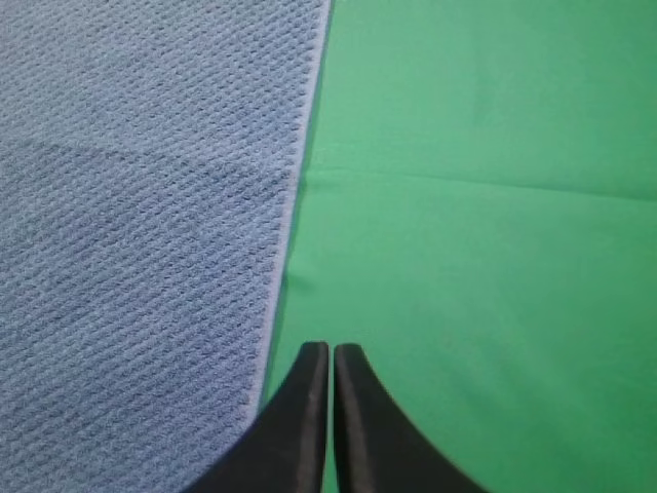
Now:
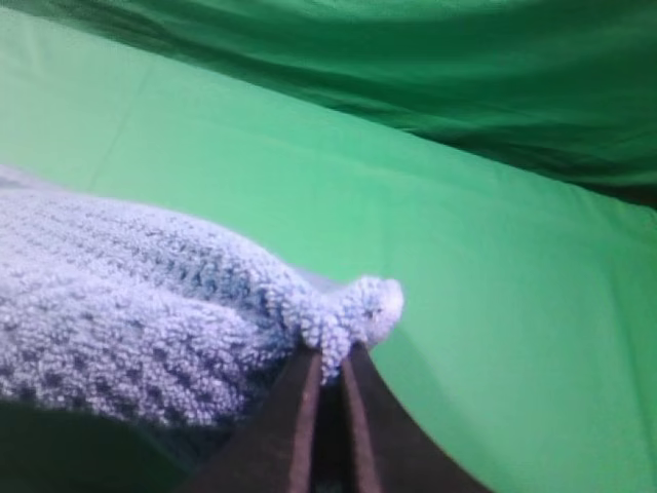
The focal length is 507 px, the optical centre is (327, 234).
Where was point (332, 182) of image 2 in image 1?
out of view
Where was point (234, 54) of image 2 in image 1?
out of view
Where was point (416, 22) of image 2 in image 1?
out of view
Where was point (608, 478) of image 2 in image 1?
out of view
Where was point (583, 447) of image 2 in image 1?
out of view
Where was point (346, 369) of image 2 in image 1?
on the gripper
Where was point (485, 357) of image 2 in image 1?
out of view
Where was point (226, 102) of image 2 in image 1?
out of view
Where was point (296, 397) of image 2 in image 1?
on the gripper
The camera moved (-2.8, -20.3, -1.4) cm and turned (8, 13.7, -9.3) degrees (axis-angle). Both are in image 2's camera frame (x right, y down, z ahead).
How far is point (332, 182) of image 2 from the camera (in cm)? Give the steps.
Same point in image 1: out of view, so can't triangulate
Estimated depth ≈ 47.0 cm
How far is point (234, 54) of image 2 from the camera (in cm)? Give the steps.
Same point in image 1: out of view, so can't triangulate
Estimated depth ≈ 50.7 cm
